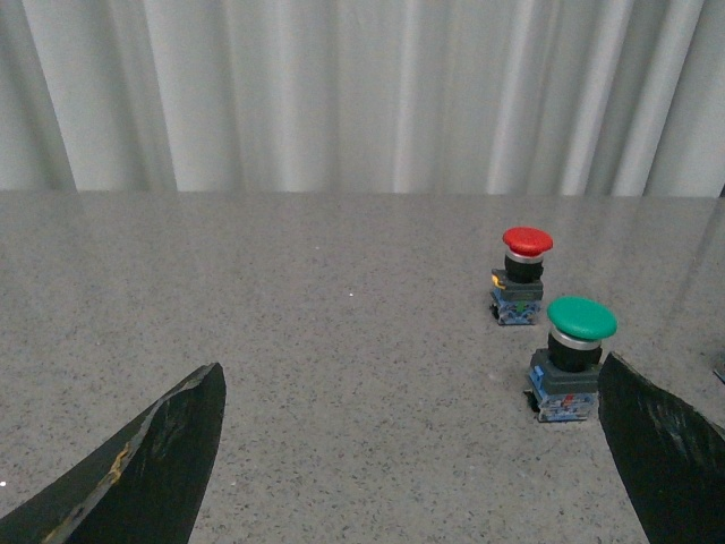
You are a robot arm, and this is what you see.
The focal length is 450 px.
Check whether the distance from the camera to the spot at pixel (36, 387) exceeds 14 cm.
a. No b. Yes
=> b. Yes
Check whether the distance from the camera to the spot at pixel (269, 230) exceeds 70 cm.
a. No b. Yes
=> a. No
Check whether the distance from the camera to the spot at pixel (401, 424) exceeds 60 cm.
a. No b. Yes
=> a. No
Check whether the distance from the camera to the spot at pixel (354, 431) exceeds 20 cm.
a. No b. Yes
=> b. Yes
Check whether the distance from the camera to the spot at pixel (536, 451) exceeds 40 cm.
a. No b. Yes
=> a. No
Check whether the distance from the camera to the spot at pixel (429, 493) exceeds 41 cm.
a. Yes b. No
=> b. No
